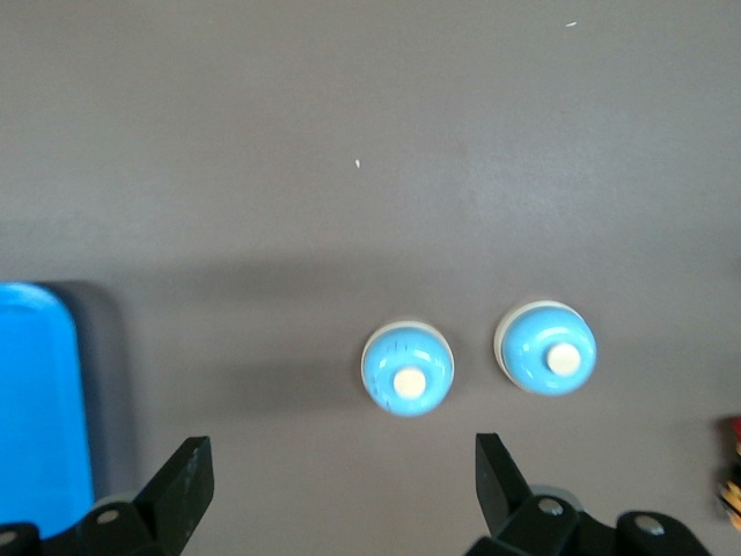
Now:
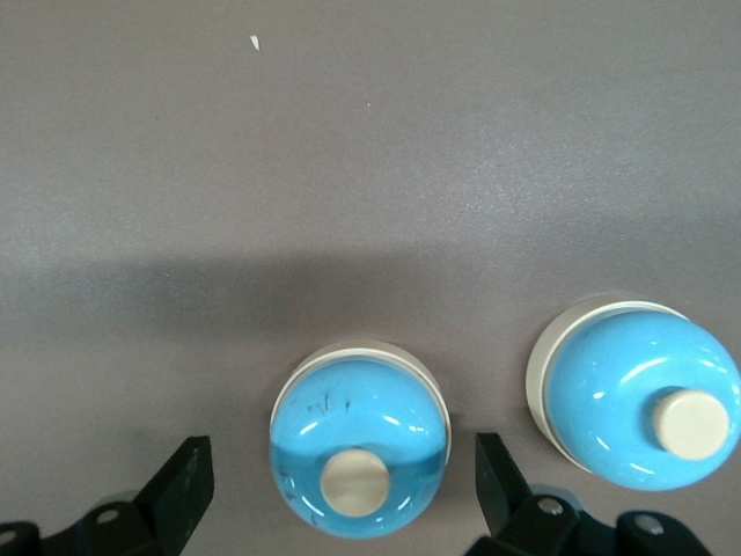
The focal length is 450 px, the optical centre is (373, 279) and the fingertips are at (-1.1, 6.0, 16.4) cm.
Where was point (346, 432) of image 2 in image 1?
[405, 361]
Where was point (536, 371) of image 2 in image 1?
[498, 338]
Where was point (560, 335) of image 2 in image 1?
[510, 319]
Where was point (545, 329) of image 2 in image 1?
[504, 316]
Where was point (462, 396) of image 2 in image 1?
[460, 350]
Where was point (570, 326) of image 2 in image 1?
[515, 314]
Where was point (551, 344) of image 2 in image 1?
[506, 324]
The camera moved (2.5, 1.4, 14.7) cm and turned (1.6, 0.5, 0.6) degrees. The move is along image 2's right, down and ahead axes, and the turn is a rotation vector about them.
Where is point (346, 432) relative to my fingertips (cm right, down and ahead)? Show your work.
Match in image 1: (405, 361)
Lens distortion: small
Without the rotation = (405, 361) rotated by (-1.6, -0.5, -0.6) degrees = (402, 374)
Disparity in y = 374 - 432 = -58 px
Pixels from centre = 374 - 279 = 95 px
Depth = (focal length * move down - pixels from centre * move ahead) / disparity = (450 * 1.4 - 95 * 14.7) / (-58) = (630 - 1396.5) / (-58) = -766.5 / (-58) = 13.2 cm
Right of the camera = (x - centre x) * depth / focal length = (346 - 373) * 13.2 / 450 = -0.8 cm
Down from the camera = (y - centre y) * depth / focal length = (432 - 279) * 13.2 / 450 = 4.5 cm
From the fingertips = (right, down, depth) - fingertips = (-0.8, 4.5, 13.2) - (-1.1, 6.0, 16.4) = (0.3, -1.5, -3.2) cm
Would the fingertips close on that exact spot? maybe
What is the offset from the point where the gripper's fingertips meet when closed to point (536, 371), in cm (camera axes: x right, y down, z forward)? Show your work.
Match in image 1: (498, 338)
Lens distortion: small
Without the rotation = (498, 338) rotated by (-1.6, -0.5, -0.6) degrees = (495, 349)
Disparity in x = 495 - 536 = -41 px
Pixels from centre = 495 - 373 = 122 px
Depth = (focal length * move right - pixels from centre * move ahead) / disparity = (450 * 2.5 - 122 * 14.7) / (-41) = (1125 - 1793.4) / (-41) = -668.4 / (-41) = 16.3 cm
Right of the camera = (x - centre x) * depth / focal length = (536 - 373) * 16.3 / 450 = 5.9 cm
Down from the camera = (y - centre y) * depth / focal length = (371 - 279) * 16.3 / 450 = 3.3 cm
From the fingertips = (right, down, depth) - fingertips = (5.9, 3.3, 16.3) - (-1.1, 6.0, 16.4) = (7.0, -2.7, -0.1) cm
Would the fingertips close on that exact spot? no
